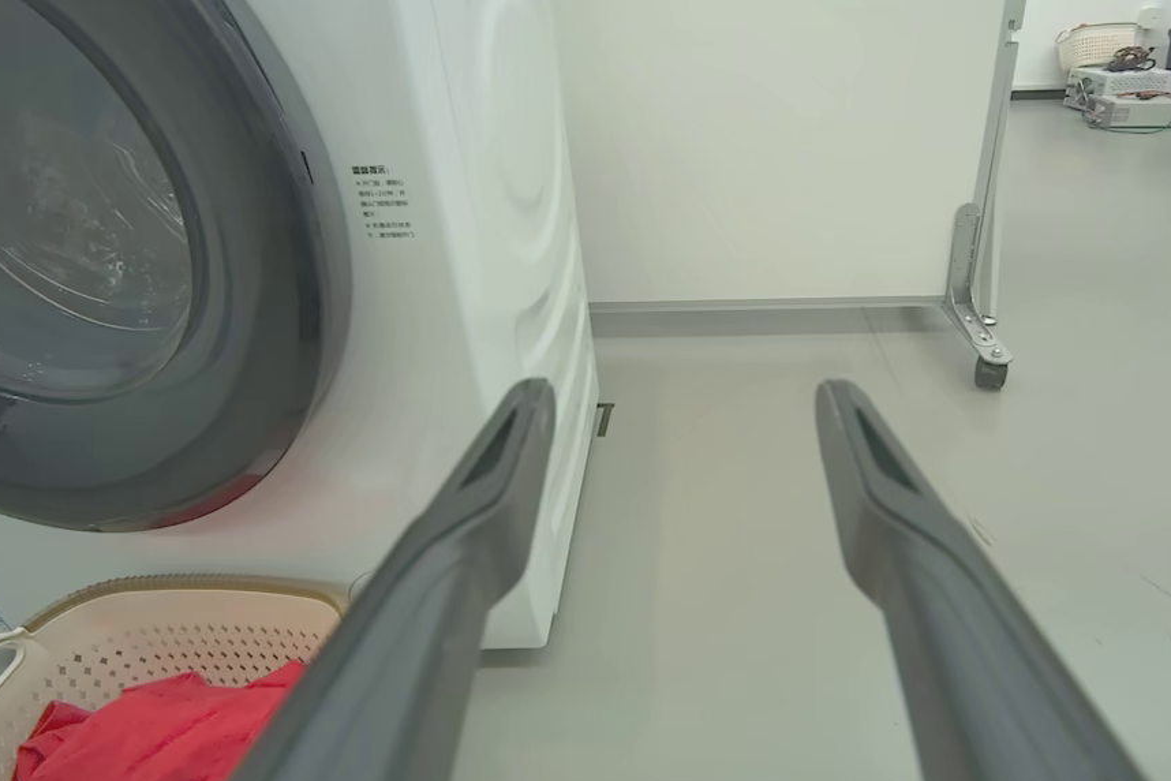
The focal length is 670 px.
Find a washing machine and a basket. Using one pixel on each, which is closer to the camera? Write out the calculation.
Washing machine: at (201, 122), depth ≈ 36.2 cm
Basket: at (1087, 43), depth ≈ 291.9 cm
Compare the depths: 36.2 < 291.9
Answer: washing machine
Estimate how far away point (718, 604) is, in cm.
68.9
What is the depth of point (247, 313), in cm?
41.3
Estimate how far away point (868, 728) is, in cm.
55.3
